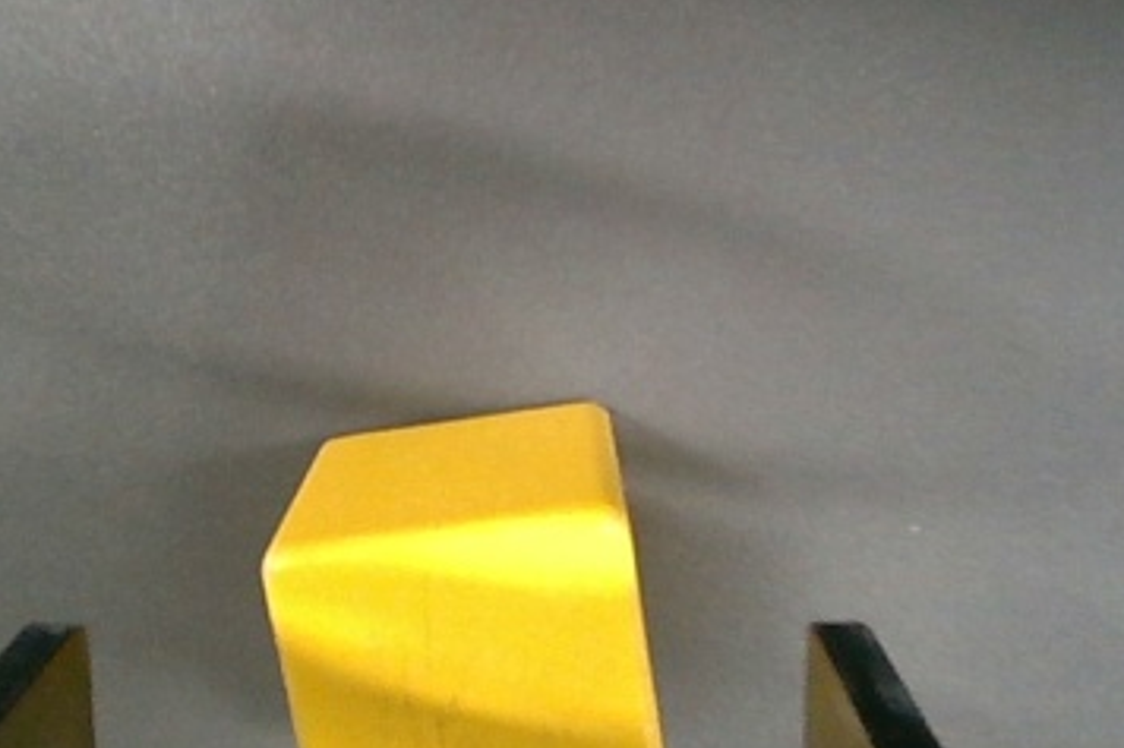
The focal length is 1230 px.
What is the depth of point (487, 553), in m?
0.157
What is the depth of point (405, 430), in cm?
20.2
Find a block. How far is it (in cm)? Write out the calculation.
Location: (468, 645)
Edge pixels: (281, 671), (644, 617)
Apparent span = sqrt((644 - 281)^2 + (671 - 617)^2) = 367 px
True span: about 4.7 cm
Distance from the camera = focal length * true span / apparent span = 1230 * 4.7 / 367 = 15.8 cm
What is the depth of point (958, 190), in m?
0.199
